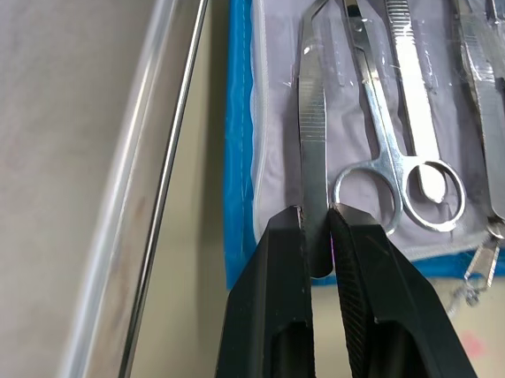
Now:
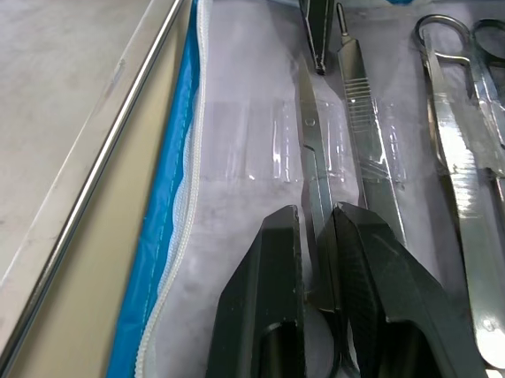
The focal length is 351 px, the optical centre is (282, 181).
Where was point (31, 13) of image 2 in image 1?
out of view
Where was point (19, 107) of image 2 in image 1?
[66, 22]
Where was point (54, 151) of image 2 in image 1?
[116, 66]
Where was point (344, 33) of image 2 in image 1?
out of view
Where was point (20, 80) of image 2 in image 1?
out of view
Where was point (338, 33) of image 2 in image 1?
out of view
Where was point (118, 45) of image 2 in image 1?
out of view
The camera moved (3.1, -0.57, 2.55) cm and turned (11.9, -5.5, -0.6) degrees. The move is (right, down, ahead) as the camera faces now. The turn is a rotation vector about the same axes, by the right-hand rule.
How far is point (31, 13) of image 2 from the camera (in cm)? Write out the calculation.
Same point in image 1: out of view, so can't triangulate
Depth ≈ 17.2 cm
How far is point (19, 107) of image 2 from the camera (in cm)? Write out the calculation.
Same point in image 1: (66, 22)
Lens distortion: small
With the camera's turn undone = (66, 22) rotated by (-11.9, 5.5, 0.6) degrees = (123, 107)
Shift in x = 123 − 19 = 104 px
Pixels from centre = 123 − 282 = -159 px
Depth = (focal length × move right − pixels from centre × move ahead) / shift = (351 × 3.1 − (-159) × 2.55) / 104 = (1088.1 − (-405.45)) / 104 = 1493.55 / 104 = 14.4 cm
